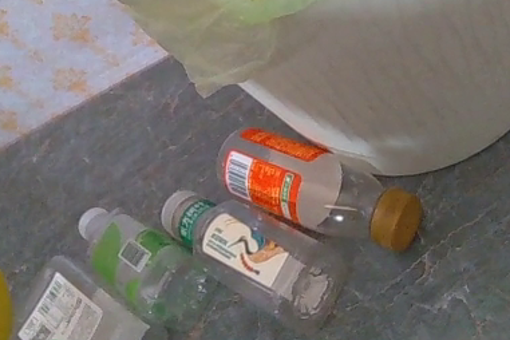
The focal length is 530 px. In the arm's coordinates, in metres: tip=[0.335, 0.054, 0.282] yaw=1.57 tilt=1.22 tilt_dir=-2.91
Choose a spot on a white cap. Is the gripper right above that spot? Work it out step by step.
White cap: pixel (90, 220)
Going straight down, the gripper lands: below the image
Gap right in the image ≈ -0.337 m
Gap up in the image ≈ 0.195 m
Image right, in the arm's axes = (cos(yaw), sin(yaw)) = (cos(1.57), sin(1.57)) = (0.001, 1.000)
Image up, in the arm's axes = (-sin(yaw), cos(yaw)) = (-1.000, 0.001)
Move = gap right × image right + gap up × image up = -0.337 × (0.001, 1.000) + 0.195 × (-1.000, 0.001) = (-0.195, -0.337) m
Goal = tip + move = (0.335, 0.054) + (-0.195, -0.337) = (0.140, -0.283) m
Distance to move = √((-0.195)² + (-0.337)²) = 0.389 m
Lined up (within 0.02 m)? 0.389 ≥ 0.02, so no
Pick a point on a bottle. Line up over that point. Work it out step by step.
Bottle: pixel (295, 180)
Going straight down, the gripper lands: below the image
Gap right in the image ≈ -0.110 m
Gap up in the image ≈ 0.161 m
Image right, in the arm's axes = (cos(yaw), sin(yaw)) = (cos(1.57), sin(1.57)) = (0.001, 1.000)
Image up, in the arm's axes = (-sin(yaw), cos(yaw)) = (-1.000, 0.001)
Move = gap right × image right + gap up × image up = -0.110 × (0.001, 1.000) + 0.161 × (-1.000, 0.001) = (-0.161, -0.110) m
Goal = tip + move = (0.335, 0.054) + (-0.161, -0.110) = (0.174, -0.056) m
Distance to move = √((-0.161)² + (-0.110)²) = 0.195 m
Lined up before the move (within 0.02 m)? 0.195 ≥ 0.02, so no
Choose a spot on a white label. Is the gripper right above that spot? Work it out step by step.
White label: pixel (59, 328)
Going straight down, the gripper lands: below the image
Gap right in the image ≈ -0.343 m
Gap up in the image ≈ 0.097 m
Image right, in the arm's axes = (cos(yaw), sin(yaw)) = (cos(1.57), sin(1.57)) = (0.001, 1.000)
Image up, in the arm's axes = (-sin(yaw), cos(yaw)) = (-1.000, 0.001)
Move = gap right × image right + gap up × image up = -0.343 × (0.001, 1.000) + 0.097 × (-1.000, 0.001) = (-0.097, -0.343) m
Goal = tip + move = (0.335, 0.054) + (-0.097, -0.343) = (0.238, -0.289) m
Distance to move = √((-0.097)² + (-0.343)²) = 0.356 m
Lined up (within 0.02 m)? 0.356 ≥ 0.02, so no
